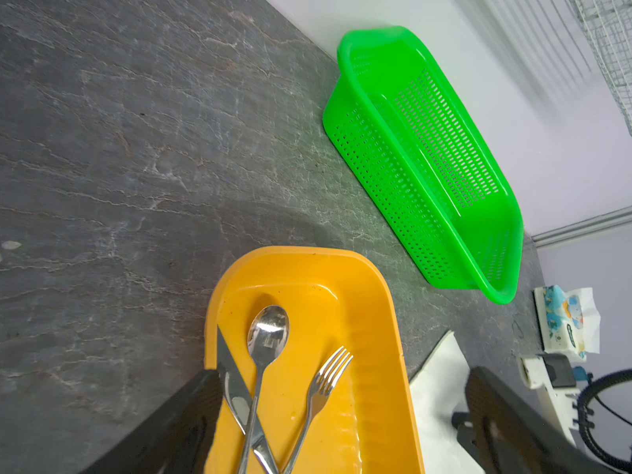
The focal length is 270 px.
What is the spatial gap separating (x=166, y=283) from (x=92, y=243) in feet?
0.174

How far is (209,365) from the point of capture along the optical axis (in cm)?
16.7

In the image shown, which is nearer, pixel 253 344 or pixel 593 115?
pixel 253 344

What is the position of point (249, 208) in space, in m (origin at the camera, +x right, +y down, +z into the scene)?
(-0.065, -0.027, 0.276)

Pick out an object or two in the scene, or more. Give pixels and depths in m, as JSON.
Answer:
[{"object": "knife", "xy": [234, 390], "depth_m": 0.216}]

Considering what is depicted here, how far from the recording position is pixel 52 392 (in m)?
0.172

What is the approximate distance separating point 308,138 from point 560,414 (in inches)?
16.12

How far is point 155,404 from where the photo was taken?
0.192 meters

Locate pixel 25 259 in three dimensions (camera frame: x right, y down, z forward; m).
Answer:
(-0.181, 0.013, 0.184)

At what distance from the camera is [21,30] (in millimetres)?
221

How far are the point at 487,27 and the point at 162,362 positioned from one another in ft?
1.916

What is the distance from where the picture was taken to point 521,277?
61.5 centimetres

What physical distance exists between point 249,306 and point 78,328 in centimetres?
10.9

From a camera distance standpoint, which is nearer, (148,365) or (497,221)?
(148,365)

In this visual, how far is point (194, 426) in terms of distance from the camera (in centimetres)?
8.4

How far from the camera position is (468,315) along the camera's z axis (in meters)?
0.433

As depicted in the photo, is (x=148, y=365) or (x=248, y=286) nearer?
(x=148, y=365)

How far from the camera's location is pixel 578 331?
1.757ft
